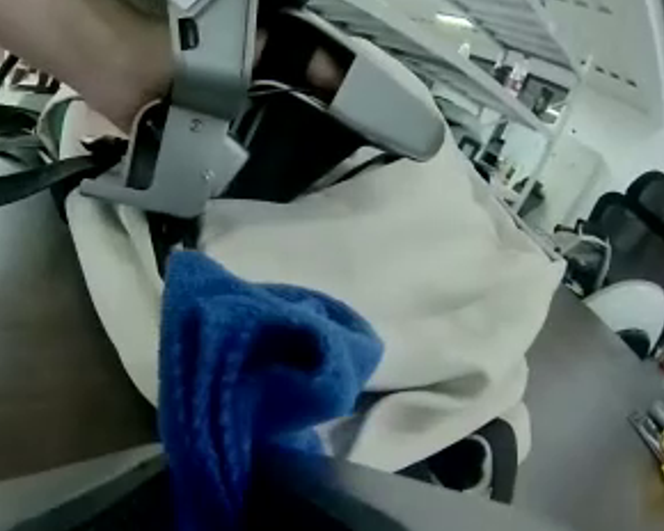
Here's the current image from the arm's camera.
Is it the case that the spot at pixel (83, 21) is closer to the camera than the spot at pixel (225, 225)? Yes
I need to know: is the spot at pixel (129, 223) over 10 inches from the camera? No
depth of the spot at pixel (108, 72)
I need it in inches. ~4.4 inches
For this photo, is the spot at pixel (154, 101) or the spot at pixel (372, 140) closer to the camera? The spot at pixel (154, 101)
Estimate the true distance between the spot at pixel (117, 60) and the spot at pixel (154, 101). I need it in inches. ~0.9 inches
Any idea how far the spot at pixel (129, 223) is from the spot at pixel (108, 72) in inches? ~2.9 inches
Tell me the distance from the camera to the spot at pixel (117, 60). I need it in inches. ~4.4 inches
